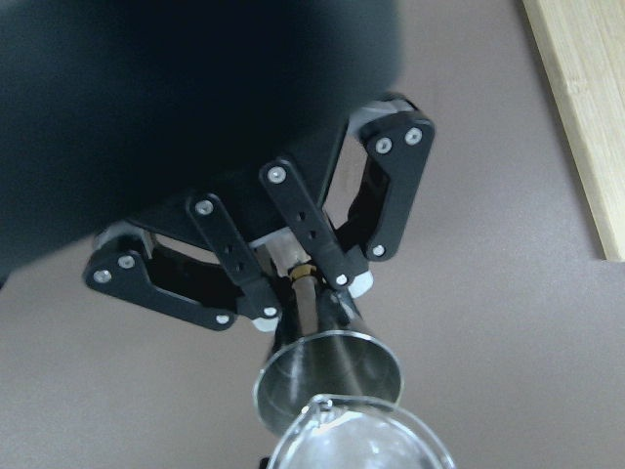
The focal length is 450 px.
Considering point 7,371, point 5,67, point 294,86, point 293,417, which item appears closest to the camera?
point 5,67

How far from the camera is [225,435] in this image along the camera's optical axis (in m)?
0.355

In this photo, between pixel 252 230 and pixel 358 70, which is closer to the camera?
pixel 358 70

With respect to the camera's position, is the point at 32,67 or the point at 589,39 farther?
the point at 589,39

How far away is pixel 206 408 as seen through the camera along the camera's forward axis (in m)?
0.353

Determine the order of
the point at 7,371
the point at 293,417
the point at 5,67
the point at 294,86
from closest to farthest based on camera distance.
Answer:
the point at 5,67 < the point at 294,86 < the point at 293,417 < the point at 7,371

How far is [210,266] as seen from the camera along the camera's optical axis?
183mm

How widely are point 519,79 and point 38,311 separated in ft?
1.364

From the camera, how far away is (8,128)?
0.085m

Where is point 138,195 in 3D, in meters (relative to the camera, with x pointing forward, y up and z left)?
(0.107, 0.009, 0.042)

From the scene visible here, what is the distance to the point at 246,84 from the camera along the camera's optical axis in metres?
0.095

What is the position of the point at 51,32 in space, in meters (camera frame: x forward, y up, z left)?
(0.078, 0.035, 0.046)

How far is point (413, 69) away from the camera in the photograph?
35.5cm

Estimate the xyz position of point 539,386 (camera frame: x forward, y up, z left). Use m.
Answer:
(0.371, -0.126, -0.186)

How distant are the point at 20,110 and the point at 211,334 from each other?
0.944 feet

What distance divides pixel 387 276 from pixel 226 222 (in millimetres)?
236

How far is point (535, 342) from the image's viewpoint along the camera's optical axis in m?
0.369

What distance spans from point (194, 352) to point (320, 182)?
250mm

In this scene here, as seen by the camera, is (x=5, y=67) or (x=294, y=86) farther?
(x=294, y=86)

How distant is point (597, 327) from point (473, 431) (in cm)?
13.4

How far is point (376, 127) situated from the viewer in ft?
0.471

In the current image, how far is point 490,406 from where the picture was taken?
0.369 metres

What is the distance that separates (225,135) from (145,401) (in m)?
0.310
